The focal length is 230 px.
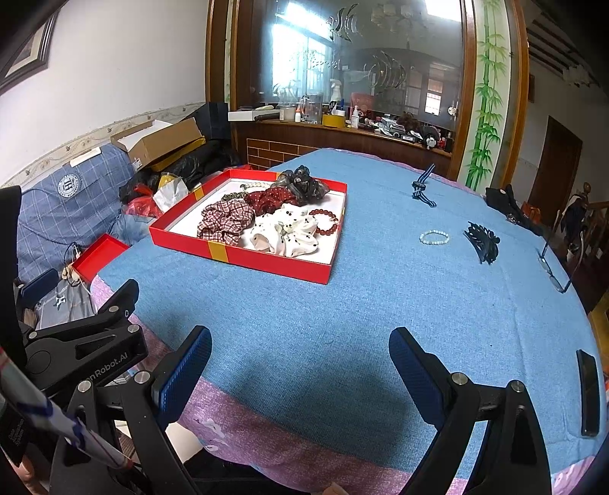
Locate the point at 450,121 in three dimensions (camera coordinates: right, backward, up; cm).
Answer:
(68.5, -75.7, 64.9)

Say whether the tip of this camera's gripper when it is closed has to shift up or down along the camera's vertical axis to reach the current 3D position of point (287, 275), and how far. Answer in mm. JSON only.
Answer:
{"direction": "up", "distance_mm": 23}

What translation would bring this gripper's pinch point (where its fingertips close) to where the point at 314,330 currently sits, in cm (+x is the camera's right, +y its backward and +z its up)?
(1.3, -9.0, -2.8)

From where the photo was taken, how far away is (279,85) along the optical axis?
3.640 ft

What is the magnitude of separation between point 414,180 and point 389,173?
8.0 centimetres

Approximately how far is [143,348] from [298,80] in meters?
1.440

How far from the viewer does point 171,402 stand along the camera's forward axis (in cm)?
6.2

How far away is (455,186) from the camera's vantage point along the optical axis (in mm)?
649

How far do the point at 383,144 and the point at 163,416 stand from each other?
1.041m

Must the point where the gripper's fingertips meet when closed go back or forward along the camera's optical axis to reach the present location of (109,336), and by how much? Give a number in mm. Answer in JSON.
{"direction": "back", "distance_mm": 40}

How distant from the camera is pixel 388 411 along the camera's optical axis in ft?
0.503

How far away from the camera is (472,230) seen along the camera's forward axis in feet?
1.209

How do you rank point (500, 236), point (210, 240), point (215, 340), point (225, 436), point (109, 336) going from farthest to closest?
1. point (500, 236)
2. point (210, 240)
3. point (215, 340)
4. point (225, 436)
5. point (109, 336)

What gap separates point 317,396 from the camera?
167 millimetres

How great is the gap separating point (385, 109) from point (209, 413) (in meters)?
1.231

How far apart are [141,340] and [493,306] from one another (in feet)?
1.266

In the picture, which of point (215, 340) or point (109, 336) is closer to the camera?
point (109, 336)

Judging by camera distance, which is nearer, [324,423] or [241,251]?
[324,423]

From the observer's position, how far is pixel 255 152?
1228mm

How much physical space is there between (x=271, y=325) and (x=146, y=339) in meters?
0.132

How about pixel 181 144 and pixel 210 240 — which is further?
pixel 181 144

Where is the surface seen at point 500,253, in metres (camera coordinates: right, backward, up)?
(0.413, -0.349, 0.020)

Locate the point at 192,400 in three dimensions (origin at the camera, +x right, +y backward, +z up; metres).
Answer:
(-0.089, -0.154, -0.113)

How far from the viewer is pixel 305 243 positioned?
29.2 centimetres

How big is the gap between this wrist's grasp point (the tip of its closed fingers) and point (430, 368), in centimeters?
7.4

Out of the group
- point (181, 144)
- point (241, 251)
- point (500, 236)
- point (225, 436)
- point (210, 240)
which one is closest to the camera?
point (225, 436)

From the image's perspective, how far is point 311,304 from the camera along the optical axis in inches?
9.65
